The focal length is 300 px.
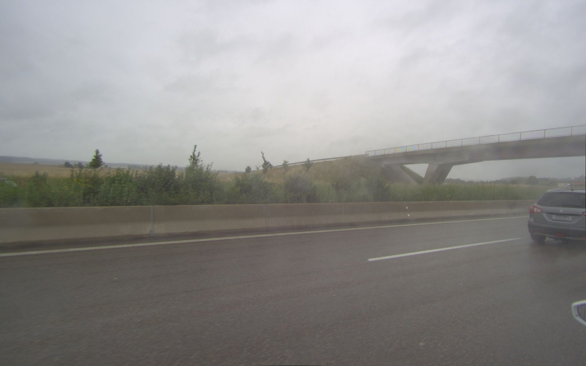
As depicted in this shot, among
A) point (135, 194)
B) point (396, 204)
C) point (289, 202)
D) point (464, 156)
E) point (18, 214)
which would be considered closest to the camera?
point (18, 214)

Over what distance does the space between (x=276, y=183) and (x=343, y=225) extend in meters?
3.18

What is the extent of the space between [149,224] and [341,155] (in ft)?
191

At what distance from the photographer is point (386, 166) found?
194ft

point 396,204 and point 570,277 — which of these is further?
point 396,204

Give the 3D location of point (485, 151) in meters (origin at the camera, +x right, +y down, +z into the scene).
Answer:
(27.13, -4.64, 42.85)

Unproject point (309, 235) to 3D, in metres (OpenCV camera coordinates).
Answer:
(0.42, 1.39, 8.62)

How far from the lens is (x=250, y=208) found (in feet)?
33.3

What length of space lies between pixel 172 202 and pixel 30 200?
3.37 meters

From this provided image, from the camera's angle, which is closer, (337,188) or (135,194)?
(135,194)

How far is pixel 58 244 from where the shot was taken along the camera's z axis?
7408 millimetres

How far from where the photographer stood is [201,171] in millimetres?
9959

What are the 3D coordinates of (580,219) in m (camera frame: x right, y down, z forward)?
(6.12, 0.71, 6.46)

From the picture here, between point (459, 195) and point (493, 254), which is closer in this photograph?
point (493, 254)

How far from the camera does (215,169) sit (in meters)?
10.1

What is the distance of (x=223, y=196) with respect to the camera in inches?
394

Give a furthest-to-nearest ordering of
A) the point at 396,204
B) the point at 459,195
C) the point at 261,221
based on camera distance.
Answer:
the point at 459,195
the point at 396,204
the point at 261,221

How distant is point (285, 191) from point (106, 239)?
598cm

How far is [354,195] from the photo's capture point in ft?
41.8

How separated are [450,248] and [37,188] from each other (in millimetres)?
10387

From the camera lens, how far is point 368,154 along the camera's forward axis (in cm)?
6022

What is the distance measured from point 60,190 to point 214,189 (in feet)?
13.3

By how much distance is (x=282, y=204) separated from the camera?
35.5 ft
